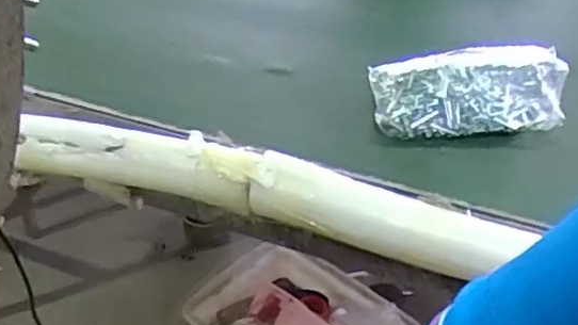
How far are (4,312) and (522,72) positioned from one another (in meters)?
1.43

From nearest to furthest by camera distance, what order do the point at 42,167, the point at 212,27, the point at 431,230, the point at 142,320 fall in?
the point at 431,230, the point at 42,167, the point at 212,27, the point at 142,320

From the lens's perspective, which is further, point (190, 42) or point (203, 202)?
point (190, 42)

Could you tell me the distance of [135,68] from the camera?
1110 mm

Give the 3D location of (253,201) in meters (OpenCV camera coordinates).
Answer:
(-0.045, 0.049, 0.843)

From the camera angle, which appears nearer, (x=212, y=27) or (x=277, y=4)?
(x=212, y=27)

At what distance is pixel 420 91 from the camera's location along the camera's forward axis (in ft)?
3.11

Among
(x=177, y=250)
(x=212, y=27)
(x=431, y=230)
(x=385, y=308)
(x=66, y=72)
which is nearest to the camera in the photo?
(x=431, y=230)

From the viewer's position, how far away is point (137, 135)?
89.8cm

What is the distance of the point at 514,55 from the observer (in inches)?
38.74

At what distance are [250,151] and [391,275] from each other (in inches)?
9.56

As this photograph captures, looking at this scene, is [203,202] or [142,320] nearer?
[203,202]

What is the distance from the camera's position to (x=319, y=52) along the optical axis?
4.201 ft

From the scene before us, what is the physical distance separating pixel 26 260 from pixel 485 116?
161.2cm

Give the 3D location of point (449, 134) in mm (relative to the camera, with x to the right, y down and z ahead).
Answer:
(223, -39, 943)

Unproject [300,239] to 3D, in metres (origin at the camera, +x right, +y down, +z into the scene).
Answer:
(0.014, 0.098, 0.863)

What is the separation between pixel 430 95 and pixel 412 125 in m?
0.05

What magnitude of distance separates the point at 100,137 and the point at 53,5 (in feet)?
1.99

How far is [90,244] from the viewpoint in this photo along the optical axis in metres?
2.11

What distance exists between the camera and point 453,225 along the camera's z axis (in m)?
0.78

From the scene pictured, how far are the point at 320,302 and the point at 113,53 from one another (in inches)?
38.22

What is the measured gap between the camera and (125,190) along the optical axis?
0.91m
